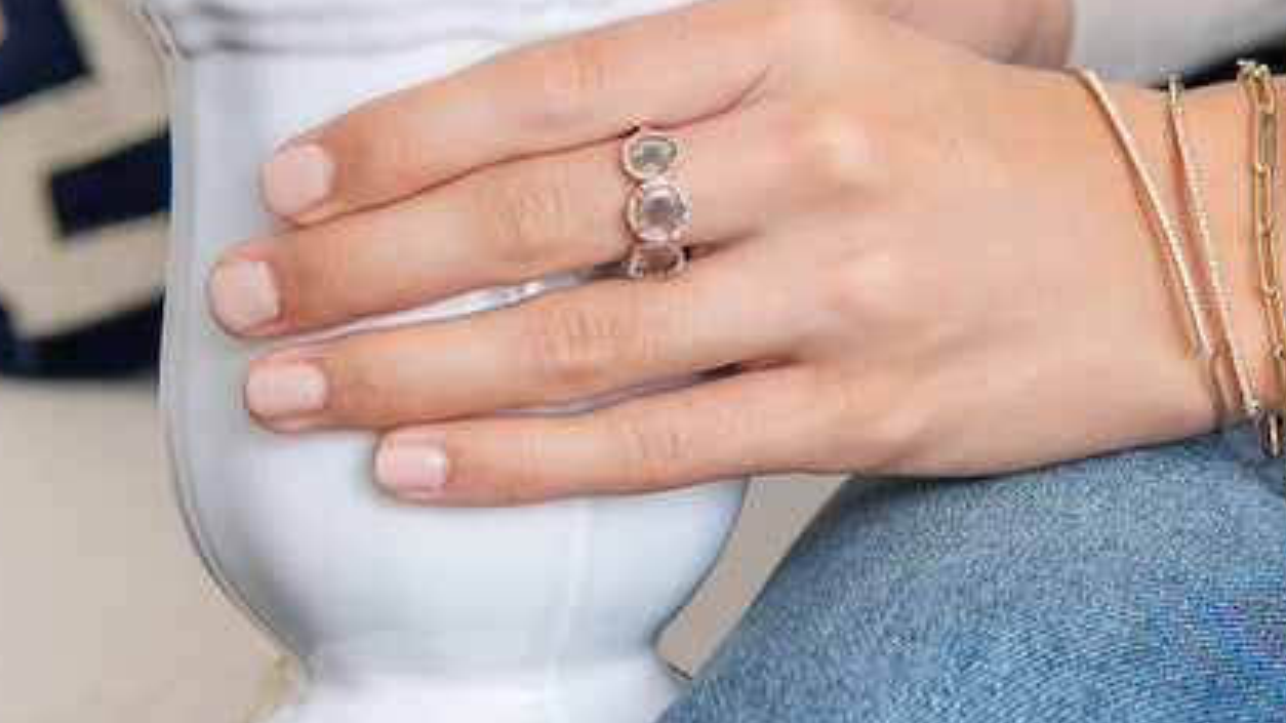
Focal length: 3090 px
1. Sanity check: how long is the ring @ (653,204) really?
About 2.3 centimeters.
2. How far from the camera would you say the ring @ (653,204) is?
About 46.2 centimeters.
